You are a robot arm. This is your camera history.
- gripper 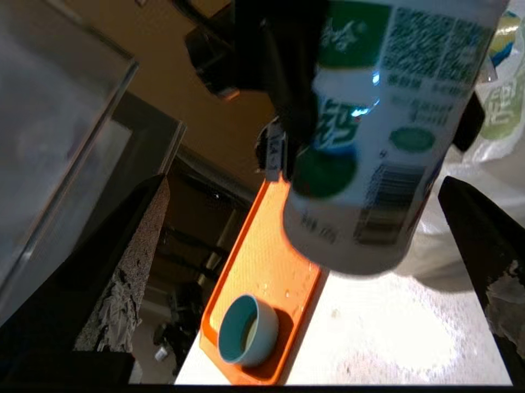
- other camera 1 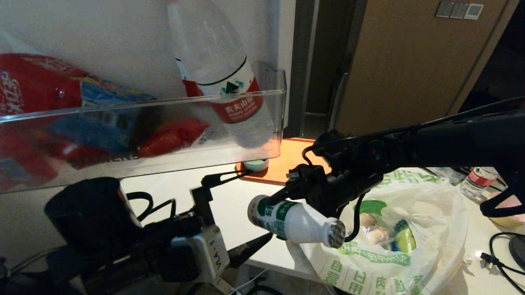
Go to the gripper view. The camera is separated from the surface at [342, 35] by 10 centimeters.
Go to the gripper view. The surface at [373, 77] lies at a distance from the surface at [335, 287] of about 40 centimeters.
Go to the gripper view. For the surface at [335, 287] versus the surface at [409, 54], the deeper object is the surface at [335, 287].
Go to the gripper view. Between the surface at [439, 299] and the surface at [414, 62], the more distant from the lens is the surface at [439, 299].
